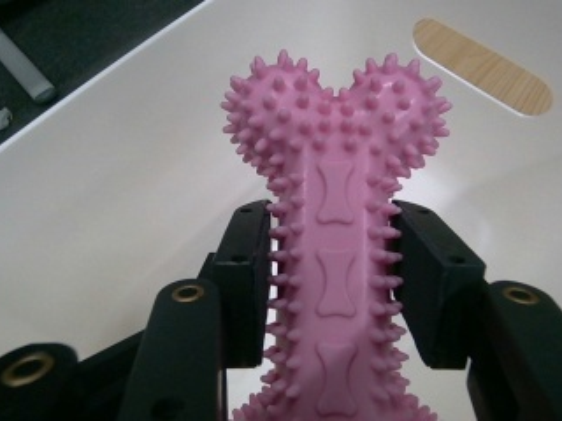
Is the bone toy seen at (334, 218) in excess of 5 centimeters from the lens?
yes
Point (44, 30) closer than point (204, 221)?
no
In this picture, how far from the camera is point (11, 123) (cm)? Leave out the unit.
119.6
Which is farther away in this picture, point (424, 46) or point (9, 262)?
point (424, 46)
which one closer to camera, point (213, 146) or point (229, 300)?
point (229, 300)
